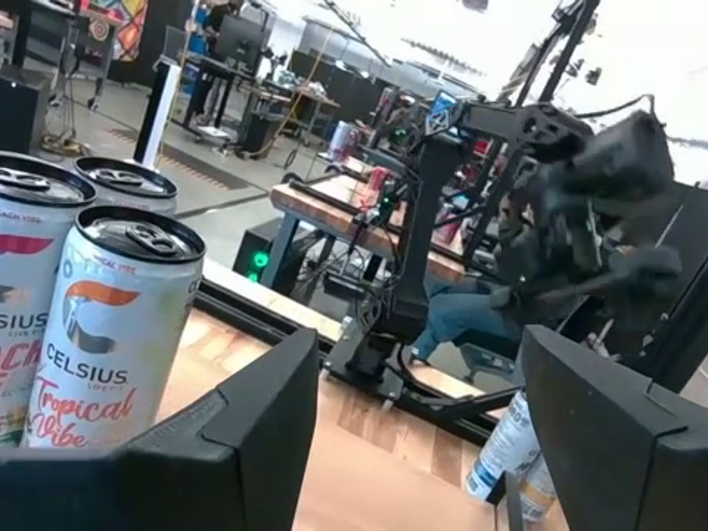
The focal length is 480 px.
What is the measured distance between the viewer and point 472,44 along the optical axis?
15.949 ft

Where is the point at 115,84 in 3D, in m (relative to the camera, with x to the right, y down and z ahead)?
(-2.961, -2.251, 6.066)

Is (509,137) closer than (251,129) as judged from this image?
Yes

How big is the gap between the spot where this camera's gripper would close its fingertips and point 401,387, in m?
0.66

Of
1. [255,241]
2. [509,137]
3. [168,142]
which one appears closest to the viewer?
[509,137]

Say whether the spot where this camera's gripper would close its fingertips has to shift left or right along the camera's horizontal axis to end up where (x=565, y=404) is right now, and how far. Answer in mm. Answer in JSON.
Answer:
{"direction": "right", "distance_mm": 22}

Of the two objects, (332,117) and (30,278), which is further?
(332,117)

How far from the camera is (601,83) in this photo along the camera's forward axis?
4.46 metres

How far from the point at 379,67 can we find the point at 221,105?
6.097 ft

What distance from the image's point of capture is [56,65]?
4164mm

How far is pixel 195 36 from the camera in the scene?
533.9 cm

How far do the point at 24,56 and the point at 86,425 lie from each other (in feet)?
15.16

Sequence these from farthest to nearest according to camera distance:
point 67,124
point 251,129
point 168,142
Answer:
point 251,129 > point 168,142 > point 67,124

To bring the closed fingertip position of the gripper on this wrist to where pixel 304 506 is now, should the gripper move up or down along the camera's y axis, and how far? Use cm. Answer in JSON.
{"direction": "down", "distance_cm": 13.7}

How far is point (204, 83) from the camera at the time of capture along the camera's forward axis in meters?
5.49

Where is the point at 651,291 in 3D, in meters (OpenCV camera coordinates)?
(0.257, 0.022, 0.399)

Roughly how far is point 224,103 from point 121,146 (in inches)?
63.75

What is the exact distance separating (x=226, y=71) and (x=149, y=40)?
4.206 feet

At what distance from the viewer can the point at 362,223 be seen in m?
1.75

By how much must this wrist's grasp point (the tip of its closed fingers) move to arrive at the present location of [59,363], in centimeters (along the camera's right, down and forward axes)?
(-14.0, 2.2, 9.8)

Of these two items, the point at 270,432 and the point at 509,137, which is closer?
the point at 270,432

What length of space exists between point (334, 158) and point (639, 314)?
177.9 centimetres

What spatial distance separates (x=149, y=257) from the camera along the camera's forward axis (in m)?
0.20

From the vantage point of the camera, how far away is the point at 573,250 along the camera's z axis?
433 mm

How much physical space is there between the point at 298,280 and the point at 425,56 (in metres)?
3.44

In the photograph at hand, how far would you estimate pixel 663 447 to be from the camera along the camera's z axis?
58mm

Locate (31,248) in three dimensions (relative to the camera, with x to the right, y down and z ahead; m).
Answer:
(-0.135, -0.007, 0.205)
